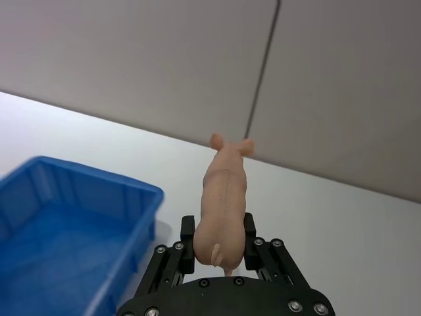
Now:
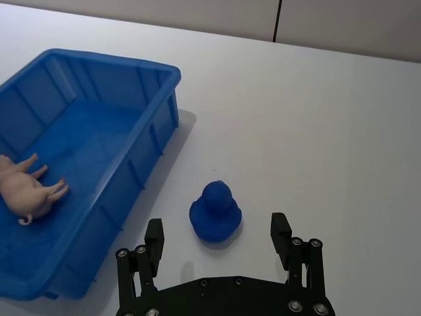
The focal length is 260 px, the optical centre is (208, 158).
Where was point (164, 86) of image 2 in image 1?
[149, 208]
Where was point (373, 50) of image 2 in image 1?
[322, 173]
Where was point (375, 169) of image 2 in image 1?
[333, 294]
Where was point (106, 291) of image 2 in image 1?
out of view
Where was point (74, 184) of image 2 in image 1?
[36, 306]
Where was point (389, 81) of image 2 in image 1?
[337, 203]
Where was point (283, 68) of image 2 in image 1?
[250, 183]
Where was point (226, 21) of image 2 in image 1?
[202, 134]
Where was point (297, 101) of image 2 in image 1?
[262, 217]
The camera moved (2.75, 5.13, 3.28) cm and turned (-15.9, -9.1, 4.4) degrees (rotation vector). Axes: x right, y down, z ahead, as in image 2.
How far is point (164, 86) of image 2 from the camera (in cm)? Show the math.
Match in image 1: (149, 208)
Lens distortion: small
With the camera's turn undone = (149, 208) rotated by (15.9, 9.1, -4.4) degrees = (193, 137)
Disparity in y = 137 - 86 = 51 px
Pixels from centre = 137 - 158 = -21 px
Depth = (focal length * move down - pixels from centre * move ahead) / disparity = (260 * 5.13 - (-21) * 3.28) / 51 = (1333.8 - (-68.88)) / 51 = 1402.68 / 51 = 27.5 cm
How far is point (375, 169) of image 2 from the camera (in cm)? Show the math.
Match in image 1: (333, 294)
Lens distortion: small
With the camera's turn undone = (333, 294) rotated by (15.9, 9.1, -4.4) degrees = (381, 209)
Disparity in y = 209 - 169 = 40 px
Pixels from centre = 209 - 158 = 51 px
Depth = (focal length * move down - pixels from centre * move ahead) / disparity = (260 * 5.13 - 51 * 3.28) / 40 = (1333.8 - 167.28) / 40 = 1166.52 / 40 = 29.2 cm
